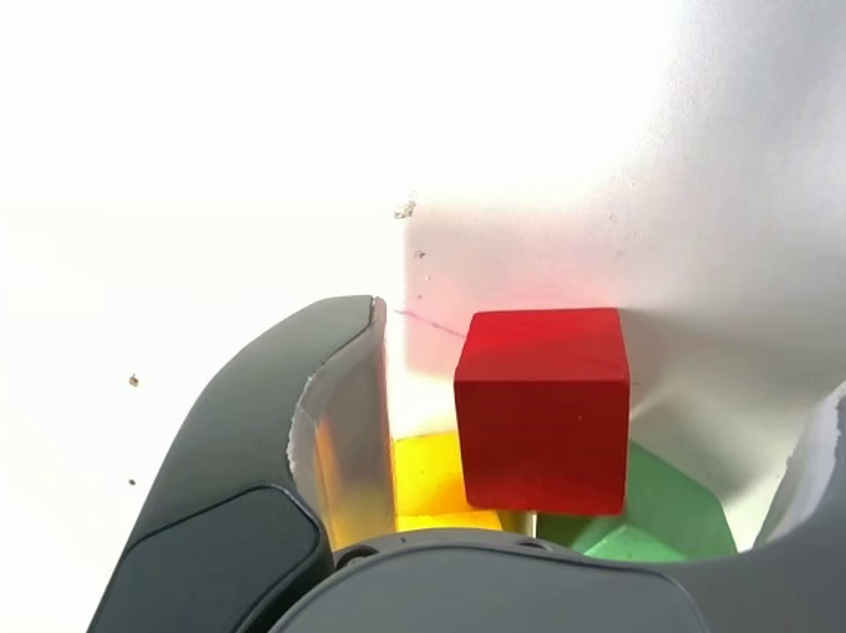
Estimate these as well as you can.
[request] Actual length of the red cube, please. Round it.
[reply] 5 centimetres
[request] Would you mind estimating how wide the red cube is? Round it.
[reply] 4 centimetres
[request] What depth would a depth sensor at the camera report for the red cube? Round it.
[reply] 13 centimetres
